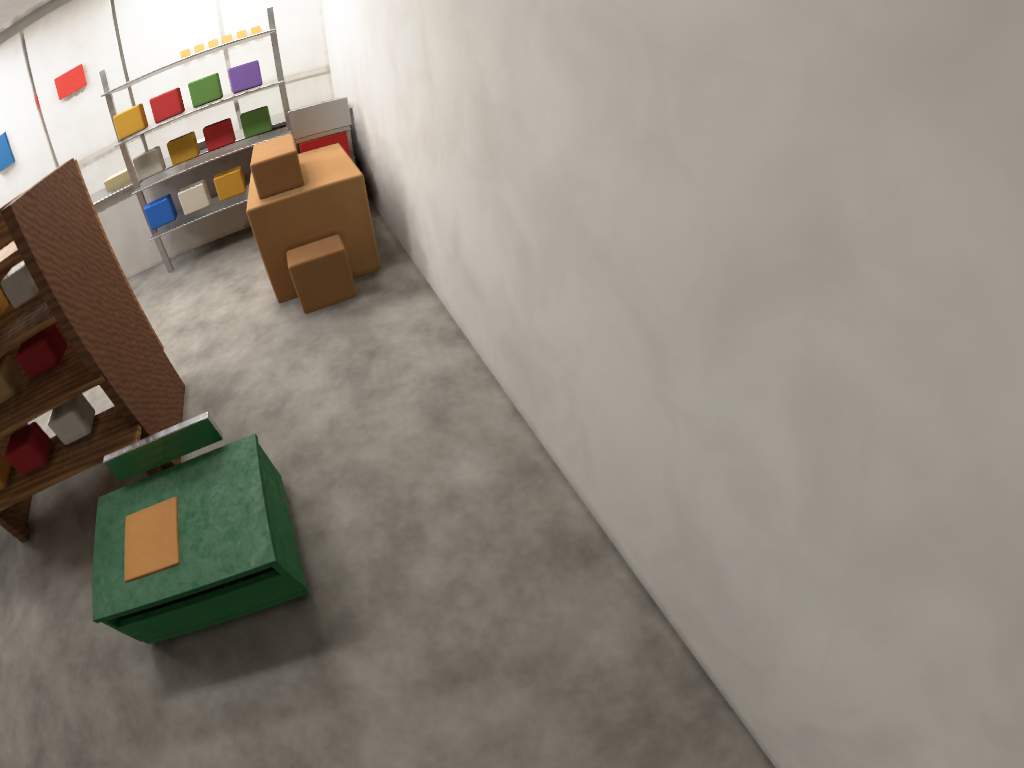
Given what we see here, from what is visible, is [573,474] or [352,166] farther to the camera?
[352,166]

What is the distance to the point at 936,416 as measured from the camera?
1.488ft

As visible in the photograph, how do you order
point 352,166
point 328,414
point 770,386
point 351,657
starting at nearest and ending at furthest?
point 770,386, point 351,657, point 328,414, point 352,166

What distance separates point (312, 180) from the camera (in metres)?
2.67

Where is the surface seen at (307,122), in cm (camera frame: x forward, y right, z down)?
(319.3, -179.9, -230.0)

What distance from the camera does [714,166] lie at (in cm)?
70.0

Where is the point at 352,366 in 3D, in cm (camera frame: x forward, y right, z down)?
(248.2, -92.3, -10.1)

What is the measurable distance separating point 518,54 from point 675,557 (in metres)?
1.63

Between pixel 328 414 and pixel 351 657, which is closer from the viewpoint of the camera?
pixel 351 657

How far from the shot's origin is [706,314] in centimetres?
87.4

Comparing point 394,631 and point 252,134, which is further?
point 252,134

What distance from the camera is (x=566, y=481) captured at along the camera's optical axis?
1.94m

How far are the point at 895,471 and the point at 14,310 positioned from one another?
3764 mm

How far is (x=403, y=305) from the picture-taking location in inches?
113.58

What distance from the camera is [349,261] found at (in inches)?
119.63

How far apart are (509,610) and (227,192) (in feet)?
13.57

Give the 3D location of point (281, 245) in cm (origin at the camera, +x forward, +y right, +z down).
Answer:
(268.9, -157.8, -94.8)

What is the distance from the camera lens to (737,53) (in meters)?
0.54

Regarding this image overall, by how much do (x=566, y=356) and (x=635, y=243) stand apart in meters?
0.61

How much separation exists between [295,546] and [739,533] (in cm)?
163.0

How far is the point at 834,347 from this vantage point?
1.999 ft

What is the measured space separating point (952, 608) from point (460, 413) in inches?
81.91

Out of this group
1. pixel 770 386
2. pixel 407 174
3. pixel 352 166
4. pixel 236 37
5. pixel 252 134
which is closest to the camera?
pixel 770 386
